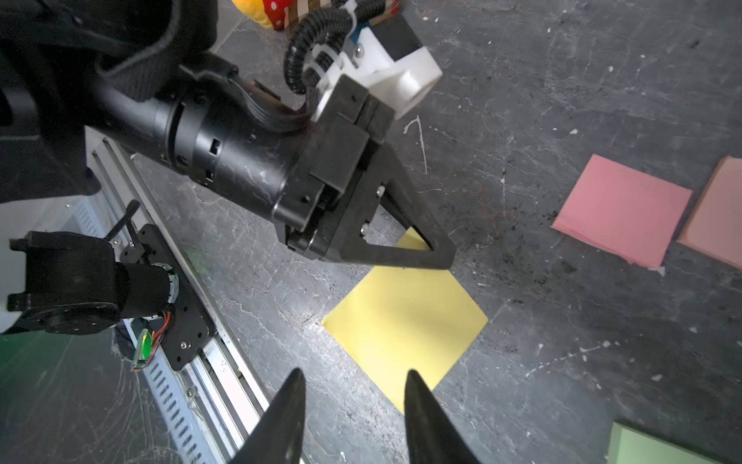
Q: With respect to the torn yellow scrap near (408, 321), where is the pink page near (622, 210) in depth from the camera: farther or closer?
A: farther
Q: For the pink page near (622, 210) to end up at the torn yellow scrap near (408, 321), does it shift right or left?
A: left
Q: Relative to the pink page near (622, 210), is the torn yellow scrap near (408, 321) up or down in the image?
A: down
